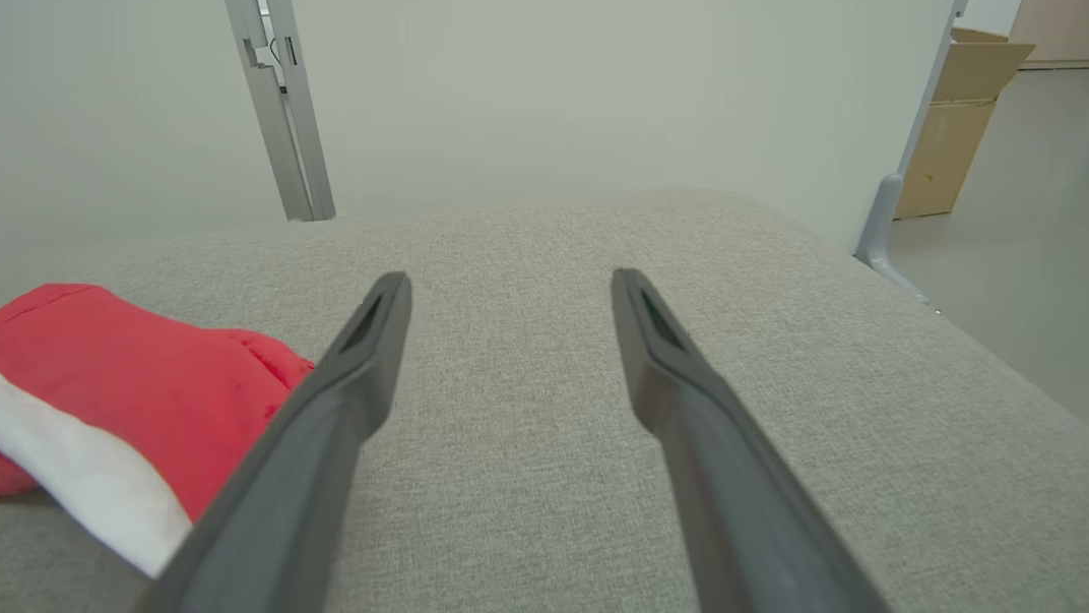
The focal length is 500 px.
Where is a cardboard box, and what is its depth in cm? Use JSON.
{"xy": [982, 62], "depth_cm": 102.8}
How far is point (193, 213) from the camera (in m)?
0.752
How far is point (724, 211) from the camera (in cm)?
47.0
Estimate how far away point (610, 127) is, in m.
0.765
